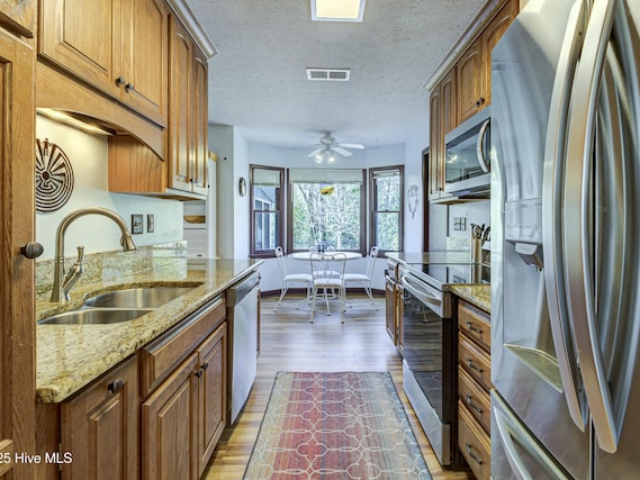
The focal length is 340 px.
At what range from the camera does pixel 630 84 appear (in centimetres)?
51

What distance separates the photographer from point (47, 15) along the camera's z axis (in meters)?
1.09

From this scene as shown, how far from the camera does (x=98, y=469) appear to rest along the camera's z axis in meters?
0.84

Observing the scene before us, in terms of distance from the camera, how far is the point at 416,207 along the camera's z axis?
5035 mm

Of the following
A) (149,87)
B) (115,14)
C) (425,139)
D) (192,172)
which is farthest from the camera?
(425,139)

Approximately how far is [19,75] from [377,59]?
2.57 m

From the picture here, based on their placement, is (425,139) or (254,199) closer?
(425,139)

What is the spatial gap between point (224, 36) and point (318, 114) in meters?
1.77

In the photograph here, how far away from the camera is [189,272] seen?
223 cm

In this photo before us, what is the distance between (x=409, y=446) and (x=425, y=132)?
3.92 m

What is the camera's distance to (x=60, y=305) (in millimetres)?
1362

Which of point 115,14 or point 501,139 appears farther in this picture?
point 115,14

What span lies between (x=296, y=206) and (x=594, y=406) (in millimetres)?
5497

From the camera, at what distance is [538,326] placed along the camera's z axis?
0.76 m

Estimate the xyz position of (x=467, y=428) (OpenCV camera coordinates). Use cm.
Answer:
(66, 85, 152)

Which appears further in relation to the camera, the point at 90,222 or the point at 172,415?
the point at 90,222

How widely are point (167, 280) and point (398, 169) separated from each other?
14.4ft

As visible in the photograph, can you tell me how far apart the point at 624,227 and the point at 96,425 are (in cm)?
114

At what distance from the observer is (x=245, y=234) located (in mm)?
5245

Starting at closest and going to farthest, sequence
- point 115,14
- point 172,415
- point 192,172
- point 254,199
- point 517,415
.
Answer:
point 517,415, point 172,415, point 115,14, point 192,172, point 254,199

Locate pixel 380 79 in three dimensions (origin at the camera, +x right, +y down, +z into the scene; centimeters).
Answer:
(55, -145, 308)

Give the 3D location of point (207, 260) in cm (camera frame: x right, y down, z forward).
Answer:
(-93, 17, 287)

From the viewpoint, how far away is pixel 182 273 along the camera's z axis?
7.16 ft
